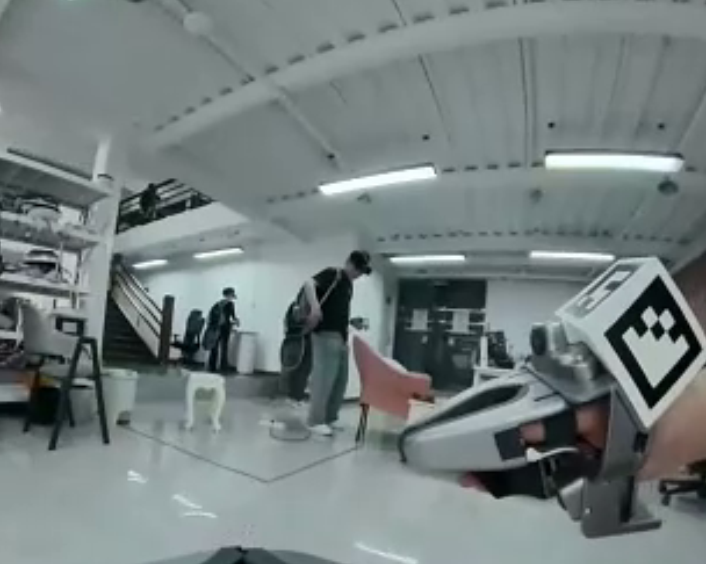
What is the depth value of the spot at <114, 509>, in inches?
~33.0 in
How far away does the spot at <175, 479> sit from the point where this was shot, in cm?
~125.6 cm
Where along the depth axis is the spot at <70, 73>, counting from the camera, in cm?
~229.2 cm
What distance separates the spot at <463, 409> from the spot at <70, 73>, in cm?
~366.5 cm
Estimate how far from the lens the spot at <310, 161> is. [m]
~4.150 m
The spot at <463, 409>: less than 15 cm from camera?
No
